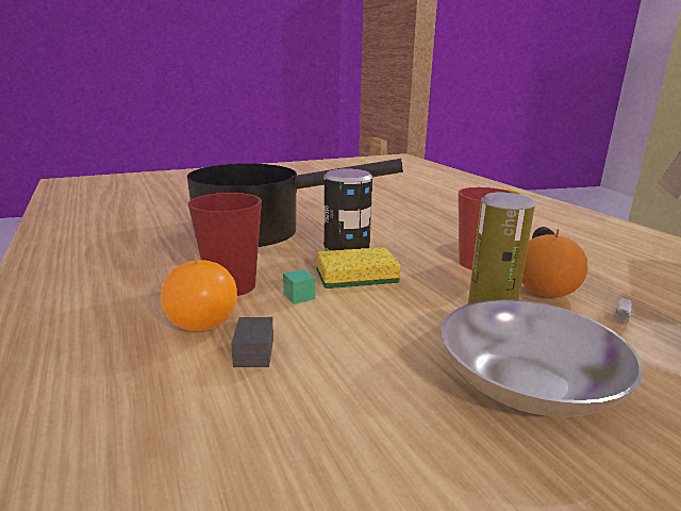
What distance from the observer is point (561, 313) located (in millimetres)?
464

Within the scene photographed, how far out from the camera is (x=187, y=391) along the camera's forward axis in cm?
40.4

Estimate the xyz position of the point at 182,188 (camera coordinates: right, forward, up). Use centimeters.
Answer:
(-34.5, 104.5, 14.5)

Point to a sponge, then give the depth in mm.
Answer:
[356, 267], 592 mm

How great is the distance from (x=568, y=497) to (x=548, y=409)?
0.188 ft

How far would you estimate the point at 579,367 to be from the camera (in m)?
0.43

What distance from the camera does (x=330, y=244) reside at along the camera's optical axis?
25.98 inches

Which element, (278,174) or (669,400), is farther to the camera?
(278,174)

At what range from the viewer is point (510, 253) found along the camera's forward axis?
486 mm

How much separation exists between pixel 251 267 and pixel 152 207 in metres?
0.44

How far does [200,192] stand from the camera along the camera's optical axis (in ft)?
2.29

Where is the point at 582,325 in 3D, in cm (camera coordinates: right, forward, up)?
(22.8, 45.0, -6.6)

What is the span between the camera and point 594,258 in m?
0.70

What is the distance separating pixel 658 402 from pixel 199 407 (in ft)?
1.25

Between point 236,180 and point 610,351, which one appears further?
point 236,180

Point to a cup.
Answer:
(229,233)

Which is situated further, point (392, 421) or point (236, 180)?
point (236, 180)

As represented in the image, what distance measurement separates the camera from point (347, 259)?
0.61 metres

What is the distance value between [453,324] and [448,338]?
23 mm

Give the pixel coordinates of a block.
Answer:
(299, 286)
